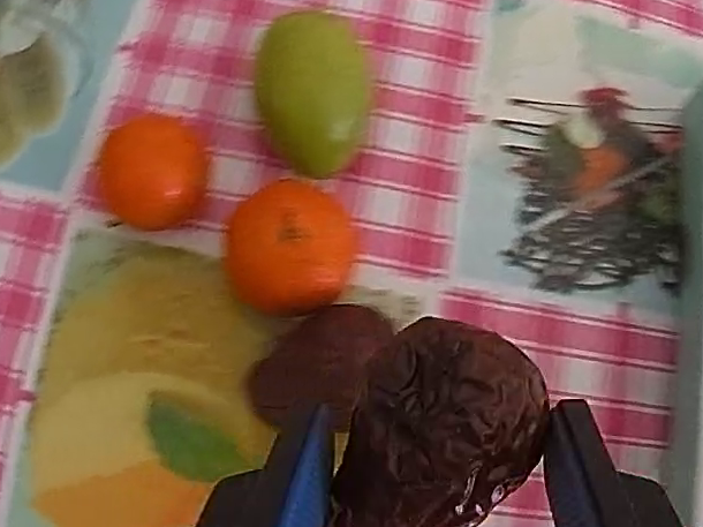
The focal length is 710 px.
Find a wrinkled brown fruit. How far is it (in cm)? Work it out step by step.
Position in the image: (447, 435)
Edges: (347, 448), (504, 495)
Size in the image = √((504 − 347)² + (495 − 448)²) = 164 px
Actual size ≈ 2.7 cm
Depth = focal length × actual size / size in the image = 710 × 2.7 / 164 = 11.7 cm
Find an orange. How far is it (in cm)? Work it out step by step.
Position in the image: (287, 236)
Edges: (290, 179), (290, 315)
Size in the image = 315 − 179 = 136 px
Actual size ≈ 3.8 cm
Depth = focal length × actual size / size in the image = 710 × 3.8 / 136 = 19.8 cm
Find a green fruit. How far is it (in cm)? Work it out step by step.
Position in the image: (312, 76)
Edges: (255, 94), (372, 94)
Size in the image = 372 − 255 = 117 px
Actual size ≈ 3.6 cm
Depth = focal length × actual size / size in the image = 710 × 3.6 / 117 = 21.8 cm
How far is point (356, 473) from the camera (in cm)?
11.0
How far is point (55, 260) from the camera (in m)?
0.201
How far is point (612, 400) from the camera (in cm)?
22.1
